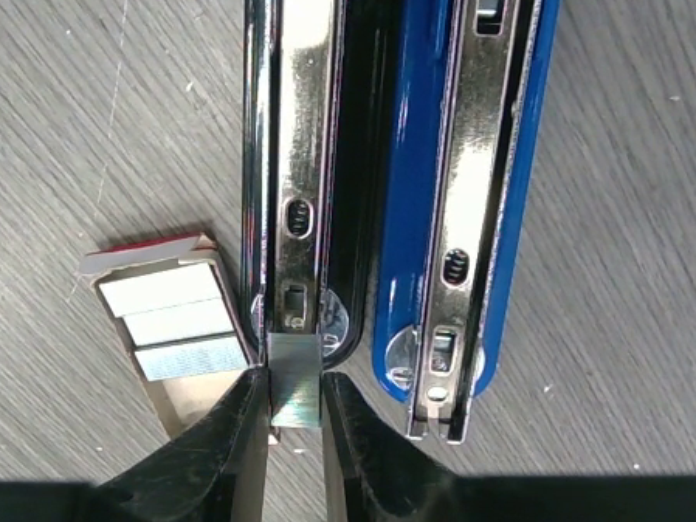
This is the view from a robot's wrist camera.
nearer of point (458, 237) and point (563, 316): point (458, 237)
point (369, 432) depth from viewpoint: 9.8 cm
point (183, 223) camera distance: 17.5 cm
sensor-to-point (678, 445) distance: 19.6 cm
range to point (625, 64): 14.7 cm
